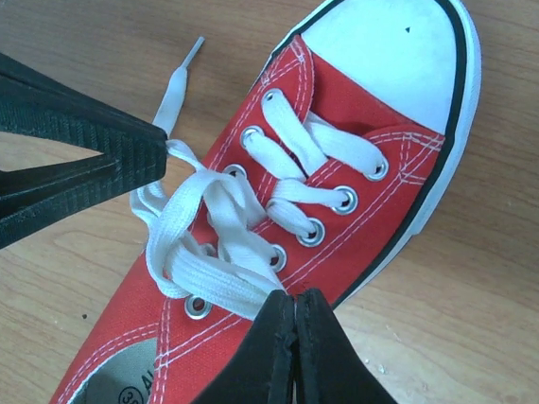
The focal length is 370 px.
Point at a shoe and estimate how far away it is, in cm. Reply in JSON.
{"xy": [333, 163], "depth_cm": 13.1}
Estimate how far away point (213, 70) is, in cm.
19.4
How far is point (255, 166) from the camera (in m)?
0.136
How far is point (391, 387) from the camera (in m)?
0.164
